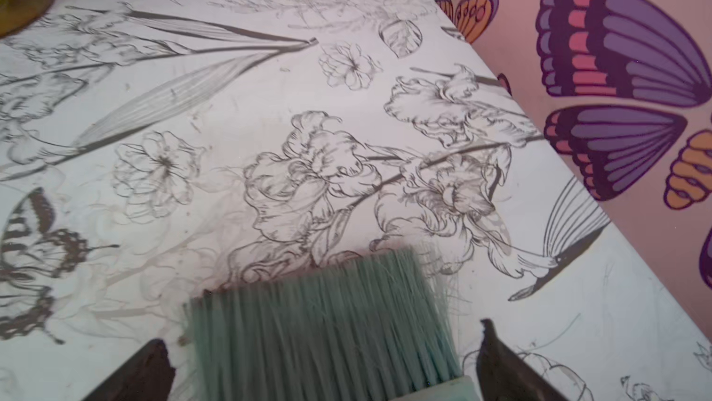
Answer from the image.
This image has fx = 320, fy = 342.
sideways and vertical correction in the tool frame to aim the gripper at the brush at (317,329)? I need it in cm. 0.3 centimetres to the left; 4.3 centimetres down
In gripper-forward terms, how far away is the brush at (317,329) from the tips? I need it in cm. 4.4 centimetres
